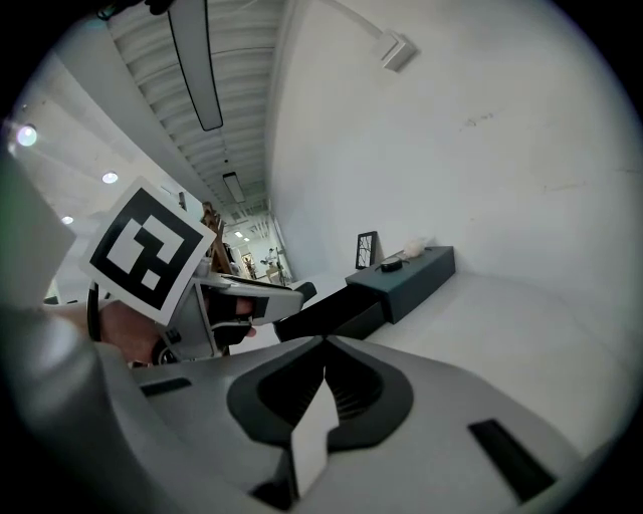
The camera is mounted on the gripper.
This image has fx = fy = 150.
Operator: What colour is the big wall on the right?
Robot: The wall is white.
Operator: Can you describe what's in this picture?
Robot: A wide-angle view from a gripper shows a white-walled room with a dark drawer unit holding a few small items, and a person's hand on another device bearing a black-and-white square marker.
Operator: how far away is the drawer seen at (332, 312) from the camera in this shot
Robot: approximately 0.34 meters
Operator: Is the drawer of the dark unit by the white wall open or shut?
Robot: Pulled open
